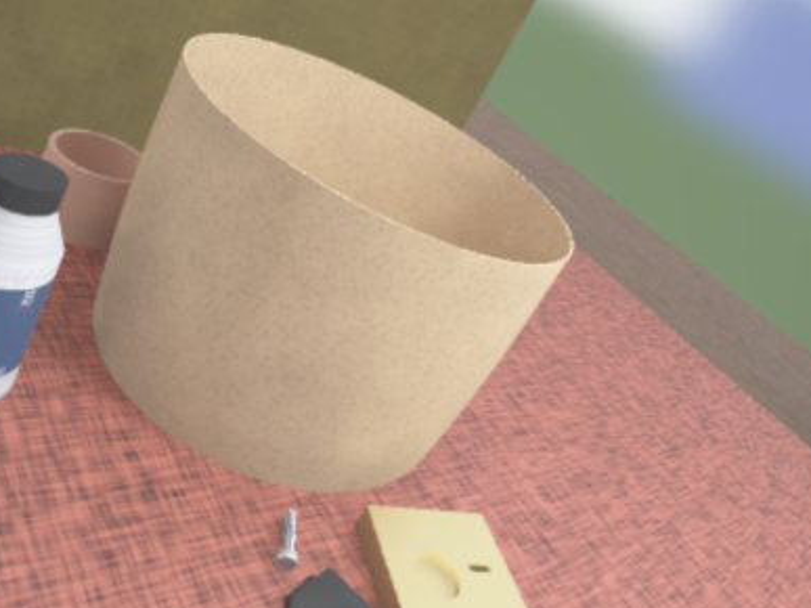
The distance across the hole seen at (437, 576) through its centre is 0.026 meters.
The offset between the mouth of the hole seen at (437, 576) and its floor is 0.004 meters.
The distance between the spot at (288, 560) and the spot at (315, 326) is 0.107 meters.
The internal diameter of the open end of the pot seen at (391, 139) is 0.242 meters.
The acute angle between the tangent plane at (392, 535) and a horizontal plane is 0°.
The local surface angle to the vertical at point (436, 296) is 0°.
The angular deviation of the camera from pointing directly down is 65°.
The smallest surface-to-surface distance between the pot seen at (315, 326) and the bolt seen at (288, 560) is 0.022 meters.
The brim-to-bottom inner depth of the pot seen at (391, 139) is 0.157 meters.
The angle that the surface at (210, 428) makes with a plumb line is 6°.
